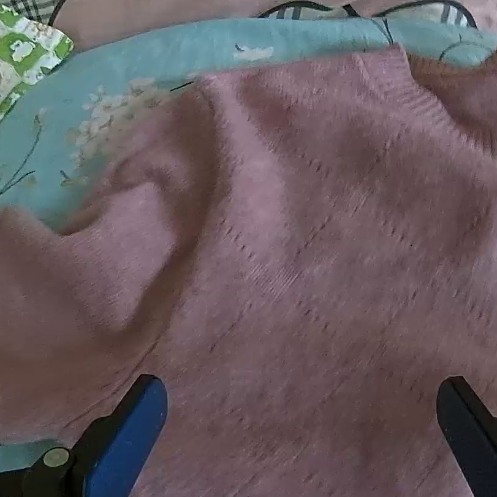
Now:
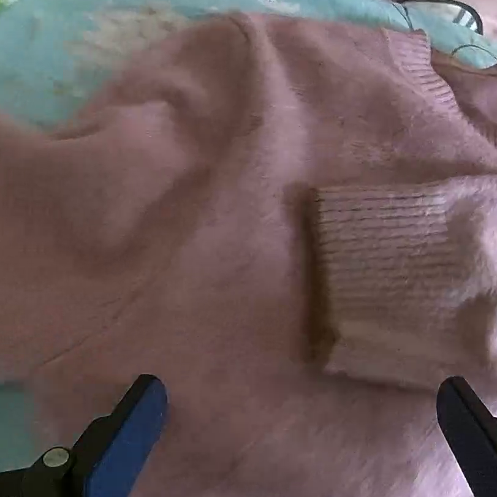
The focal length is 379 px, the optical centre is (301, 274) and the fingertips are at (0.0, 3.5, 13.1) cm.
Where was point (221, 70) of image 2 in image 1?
[192, 142]
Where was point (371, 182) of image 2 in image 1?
[352, 223]
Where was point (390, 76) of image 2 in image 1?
[362, 105]
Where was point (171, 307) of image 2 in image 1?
[169, 371]
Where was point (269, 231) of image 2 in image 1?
[249, 291]
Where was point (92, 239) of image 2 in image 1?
[101, 318]
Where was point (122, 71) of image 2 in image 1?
[114, 156]
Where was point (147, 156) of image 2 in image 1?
[139, 237]
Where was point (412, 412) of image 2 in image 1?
[407, 457]
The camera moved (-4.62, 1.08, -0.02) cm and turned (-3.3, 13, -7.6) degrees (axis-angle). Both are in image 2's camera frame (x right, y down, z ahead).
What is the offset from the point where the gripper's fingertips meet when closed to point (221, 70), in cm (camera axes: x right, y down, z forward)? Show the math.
Match in image 1: (192, 142)
Lens distortion: large, but it has little effect on this depth
With the camera's turn undone = (192, 142) rotated by (3.3, -13, 7.6) degrees = (110, 82)
Parallax in x = 110 − 221 = -111 px
Pixels from centre = 110 − 301 = -191 px
Depth = (focal length × move right − pixels from centre × move ahead) / parallax = (379 × (-4.62) − (-191) × (-0.02)) / (-111) = (-1750.98 − 3.82) / (-111) = -1754.8 / (-111) = 15.8 cm
Right of the camera ≈ -3.8 cm
Down from the camera ≈ -9.7 cm
From the fingertips = (right, down, depth) − fingertips = (-3.8, -9.7, 15.8) − (0.0, 3.5, 13.1) = (-3.8, -13.2, 2.7) cm
Between the fingers? no
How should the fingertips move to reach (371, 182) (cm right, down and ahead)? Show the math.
Match in image 1: (352, 223)
Lens distortion: small
With the camera's turn undone = (352, 223) rotated by (3.3, -13, 7.6) degrees = (274, 202)
Parallax in x = 274 − 371 = -97 px
Pixels from centre = 274 − 301 = -27 px
Depth = (focal length × move right − pixels from centre × move ahead) / parallax = (379 × (-4.62) − (-27) × (-0.02)) / (-97) = (-1750.98 − 0.54) / (-97) = -1751.52 / (-97) = 18.1 cm
Right of the camera ≈ 3.4 cm
Down from the camera ≈ -4.5 cm
From the fingertips = (right, down, depth) − fingertips = (3.4, -4.5, 18.1) − (0.0, 3.5, 13.1) = (3.4, -8.0, 5.0) cm
Between the fingers? no
